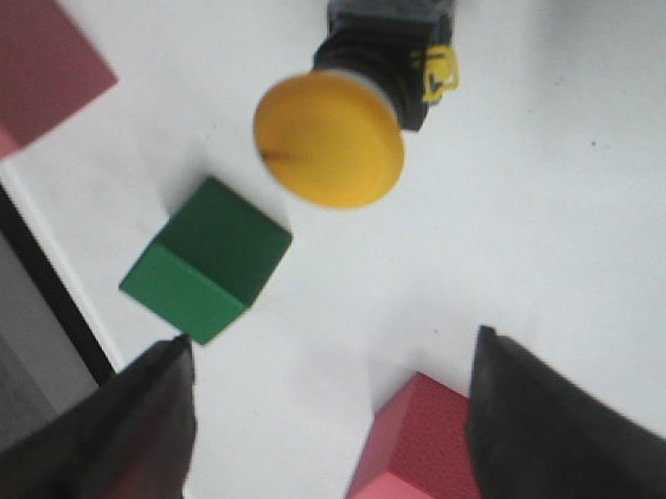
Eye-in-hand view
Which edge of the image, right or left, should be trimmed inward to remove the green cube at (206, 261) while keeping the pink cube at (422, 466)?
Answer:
Left
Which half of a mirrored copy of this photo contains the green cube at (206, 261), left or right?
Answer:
Right
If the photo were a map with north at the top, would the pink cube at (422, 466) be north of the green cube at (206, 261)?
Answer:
No
